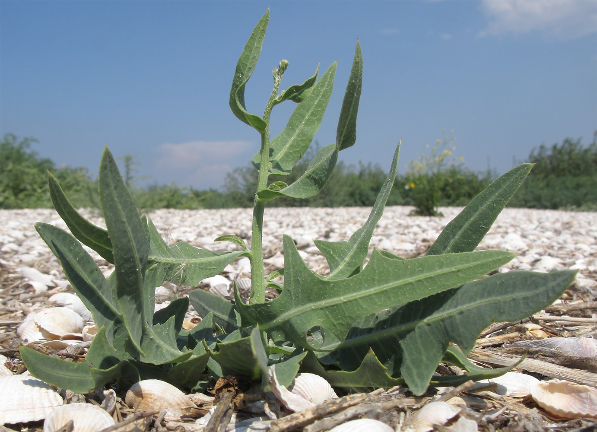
Depth-wise, of the green leaf near <359, 290> and the green stalk near <259, 203>, the nearer is the green leaf.
By real-world size, the winner out of the cockle shell near <158, 398> and the green leaf near <359, 290> is the green leaf.
The width across the green leafy plant near <309, 306> works out to 7 inches.
The real-world distance between the green stalk near <259, 203> and the green leaf near <359, 290> is approximately 2 inches.
The distance from the camera to the green leafy plant near <309, 306> is 8 inches.
